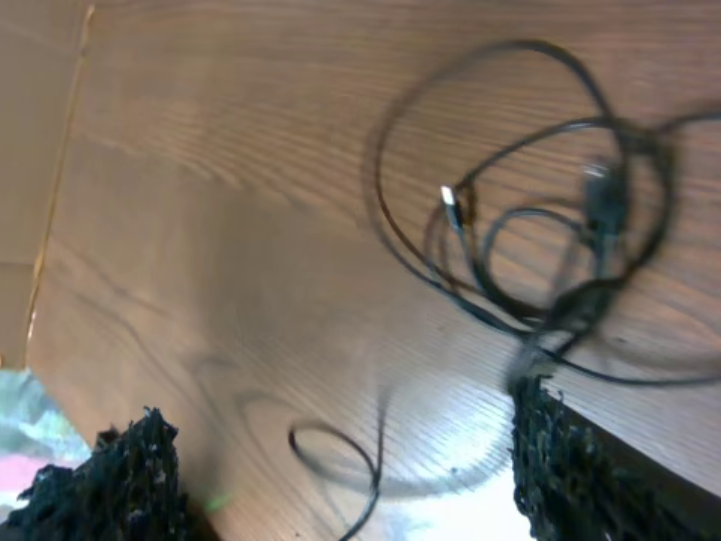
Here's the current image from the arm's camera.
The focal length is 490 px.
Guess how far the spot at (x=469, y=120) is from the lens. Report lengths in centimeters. 37.7
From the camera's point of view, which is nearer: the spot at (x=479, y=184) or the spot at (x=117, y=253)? spot at (x=479, y=184)
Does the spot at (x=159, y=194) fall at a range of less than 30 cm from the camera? No
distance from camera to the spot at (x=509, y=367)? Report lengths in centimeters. 35.0
